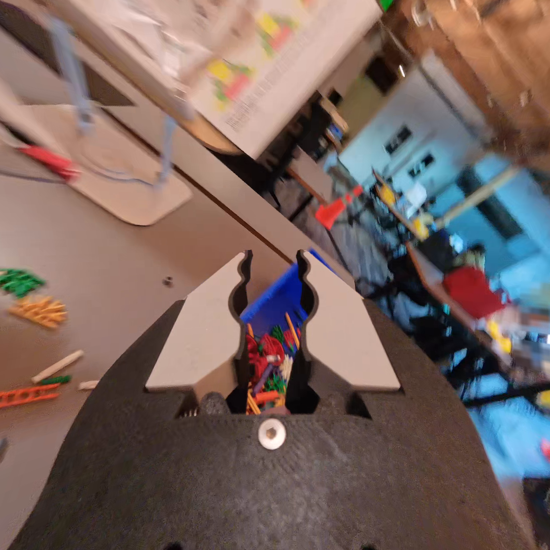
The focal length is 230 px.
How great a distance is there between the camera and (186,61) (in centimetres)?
24.6

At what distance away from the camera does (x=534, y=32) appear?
11.267ft

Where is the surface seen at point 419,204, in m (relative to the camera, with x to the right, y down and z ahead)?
(2.634, -1.284, 4.197)

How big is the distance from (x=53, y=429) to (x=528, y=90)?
7.07 meters

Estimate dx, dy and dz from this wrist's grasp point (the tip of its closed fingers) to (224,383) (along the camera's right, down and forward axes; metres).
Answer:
(-0.016, 0.048, -0.083)

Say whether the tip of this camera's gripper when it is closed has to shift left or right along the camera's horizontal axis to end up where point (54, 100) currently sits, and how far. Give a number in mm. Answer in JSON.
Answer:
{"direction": "left", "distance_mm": 346}

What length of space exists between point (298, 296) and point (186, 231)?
22.8 cm

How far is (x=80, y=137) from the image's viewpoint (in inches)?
13.74

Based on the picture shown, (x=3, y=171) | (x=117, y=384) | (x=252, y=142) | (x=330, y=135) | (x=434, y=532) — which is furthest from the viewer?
(x=330, y=135)

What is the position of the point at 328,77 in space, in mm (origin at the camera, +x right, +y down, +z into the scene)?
(68, -248, 289)

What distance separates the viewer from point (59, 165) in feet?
0.43

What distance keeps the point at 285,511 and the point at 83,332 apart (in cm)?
25.7

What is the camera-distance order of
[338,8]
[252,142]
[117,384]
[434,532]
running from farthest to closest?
1. [338,8]
2. [252,142]
3. [117,384]
4. [434,532]

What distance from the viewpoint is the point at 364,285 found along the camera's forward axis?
306.3cm

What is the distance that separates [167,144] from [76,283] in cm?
21.1

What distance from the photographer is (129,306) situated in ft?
0.85

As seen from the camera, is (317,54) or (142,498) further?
(317,54)

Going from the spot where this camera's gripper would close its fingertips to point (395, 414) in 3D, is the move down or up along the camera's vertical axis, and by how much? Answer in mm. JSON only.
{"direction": "down", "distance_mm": 49}

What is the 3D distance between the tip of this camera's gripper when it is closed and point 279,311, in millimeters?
265

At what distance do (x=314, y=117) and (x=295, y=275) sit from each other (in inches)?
41.75

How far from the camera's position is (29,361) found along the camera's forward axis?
18.6 centimetres

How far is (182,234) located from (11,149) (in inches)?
10.00

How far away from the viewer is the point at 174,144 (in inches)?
19.90

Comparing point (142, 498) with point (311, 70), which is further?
point (311, 70)

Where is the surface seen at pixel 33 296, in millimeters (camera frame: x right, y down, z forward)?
(-221, 19, 212)

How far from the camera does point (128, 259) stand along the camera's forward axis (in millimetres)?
288

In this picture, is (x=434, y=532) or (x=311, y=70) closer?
(x=434, y=532)
